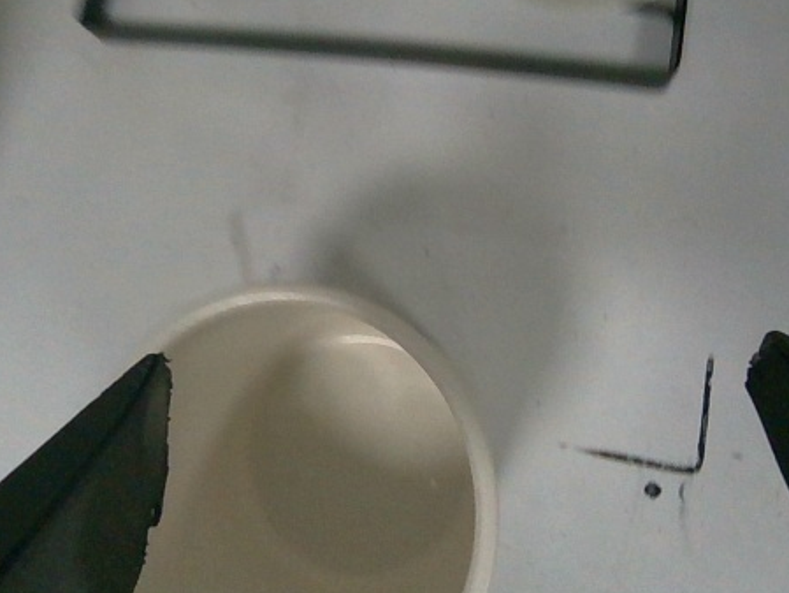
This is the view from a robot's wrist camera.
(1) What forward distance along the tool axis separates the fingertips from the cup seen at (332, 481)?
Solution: ~76 millimeters
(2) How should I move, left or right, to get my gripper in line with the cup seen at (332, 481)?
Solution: left
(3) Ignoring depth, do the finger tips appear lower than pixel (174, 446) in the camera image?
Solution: no
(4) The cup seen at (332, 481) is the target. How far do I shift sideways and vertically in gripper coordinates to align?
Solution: 22 millimeters to the left, 125 millimeters down
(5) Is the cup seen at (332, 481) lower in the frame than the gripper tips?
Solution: yes
